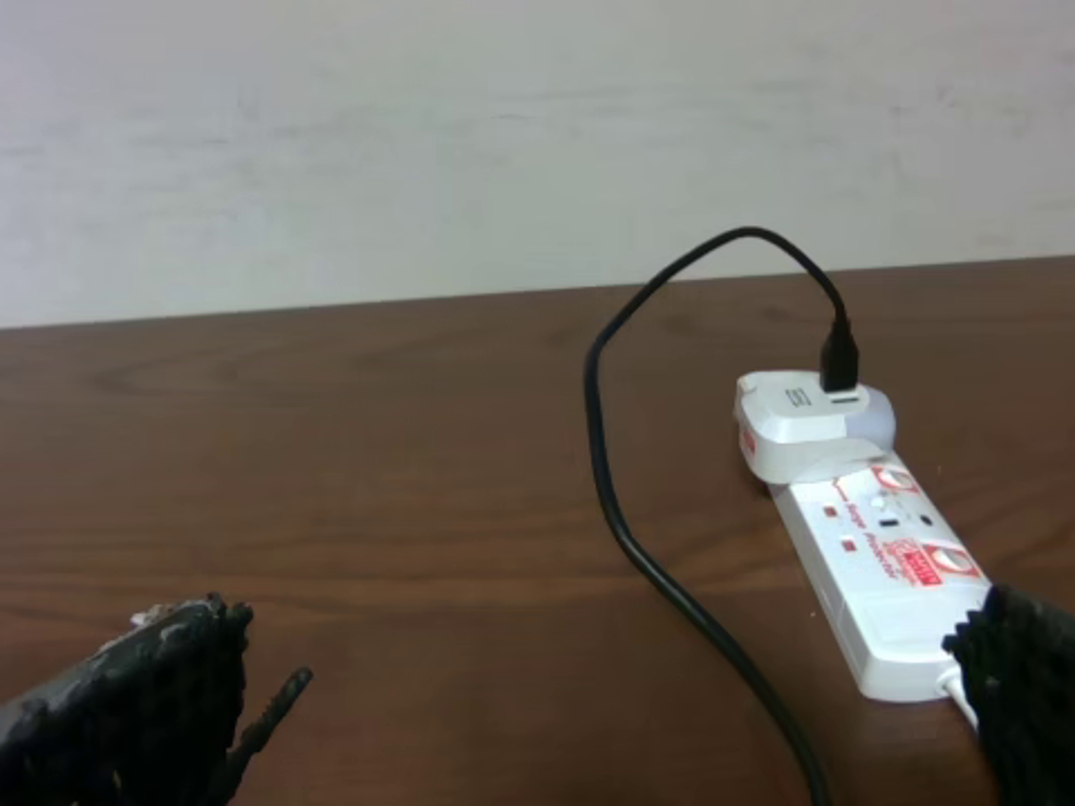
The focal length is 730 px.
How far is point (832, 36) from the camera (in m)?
0.538
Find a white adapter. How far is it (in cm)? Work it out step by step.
Pixel: (892, 569)
Edges: (794, 372), (951, 689)
Size in pixels = sqrt((951 - 794)**2 + (689 - 372)**2) = 354 px
Physical size ~ 15.4 cm
Distance = focal length * physical size / size in pixels = 730 * 15.4 / 354 = 31.8 cm
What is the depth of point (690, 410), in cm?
45.1
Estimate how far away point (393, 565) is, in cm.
34.9
